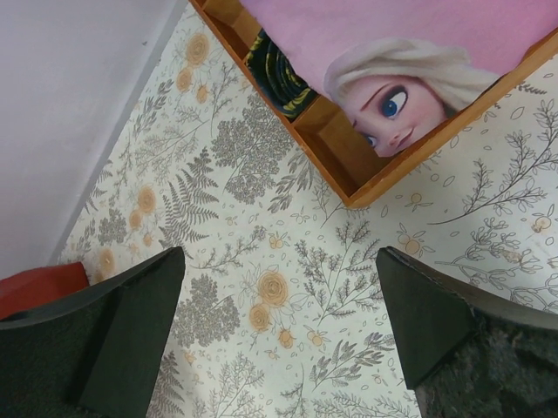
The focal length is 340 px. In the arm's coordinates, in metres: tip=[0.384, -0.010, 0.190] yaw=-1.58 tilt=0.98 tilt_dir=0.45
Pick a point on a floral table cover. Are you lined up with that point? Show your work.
Floral table cover: at (282, 333)
Where the gripper would land if it went straight down: (395, 228)
Gap right in the image: about -0.121 m
Gap up in the image: about -0.121 m
Image right, in the arm's axes = (cos(yaw), sin(yaw)) = (cos(-1.58), sin(-1.58)) = (-0.009, -1.000)
Image up, in the arm's axes = (-sin(yaw), cos(yaw)) = (1.000, -0.009)
Move = gap right * image right + gap up * image up = -0.121 * (-0.009, -1.000) + (-0.121) * (1.000, -0.009) = (-0.120, 0.122) m
Goal = tip + move = (0.384, -0.010) + (-0.120, 0.122) = (0.264, 0.112) m
Distance to move = sqrt((-0.120)^2 + 0.122^2) = 0.171 m
Lined up (within 0.02 m)? 0.171 >= 0.02, so no
